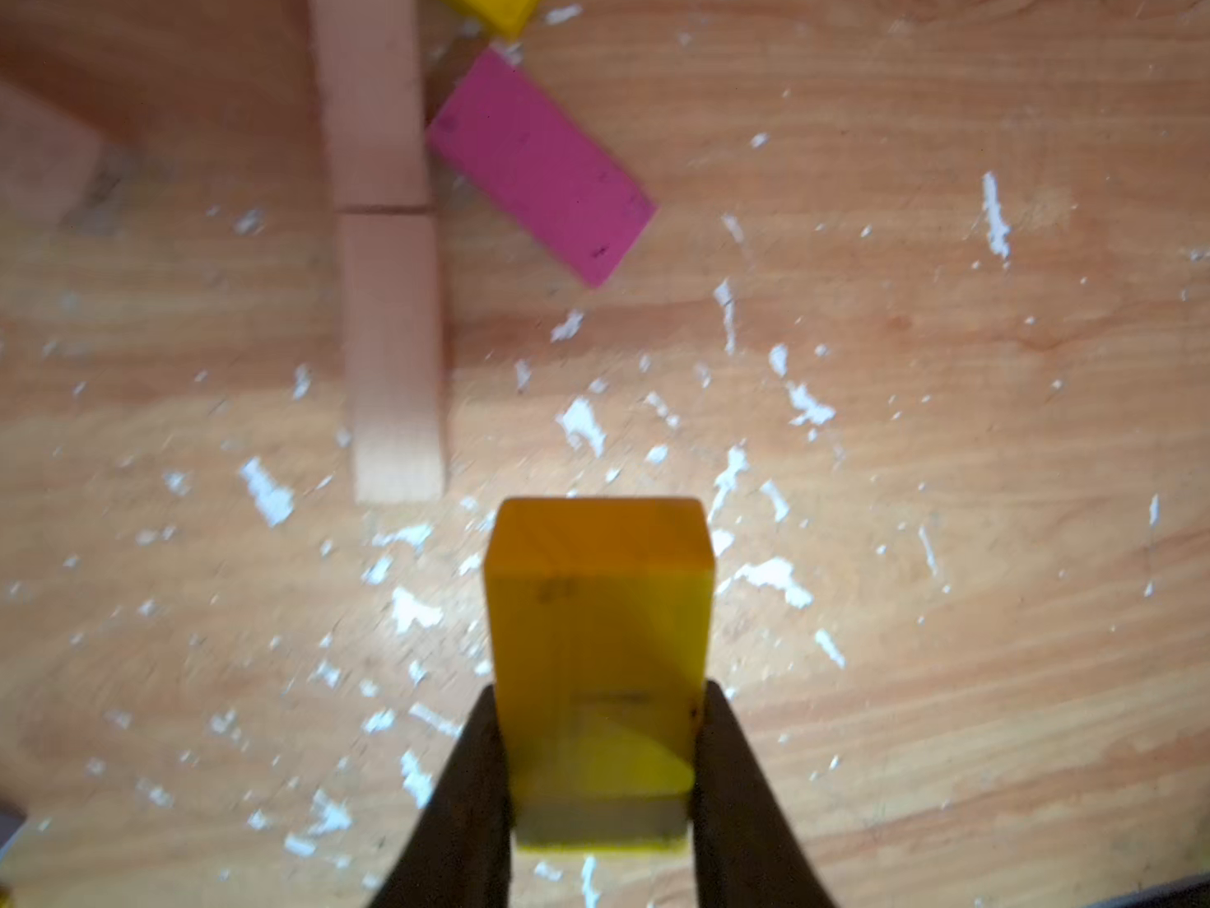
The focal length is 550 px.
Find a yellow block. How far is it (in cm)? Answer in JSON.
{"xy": [598, 570], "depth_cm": 7.0}
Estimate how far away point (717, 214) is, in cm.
17.6
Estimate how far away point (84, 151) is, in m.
0.133
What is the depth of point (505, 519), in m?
0.075
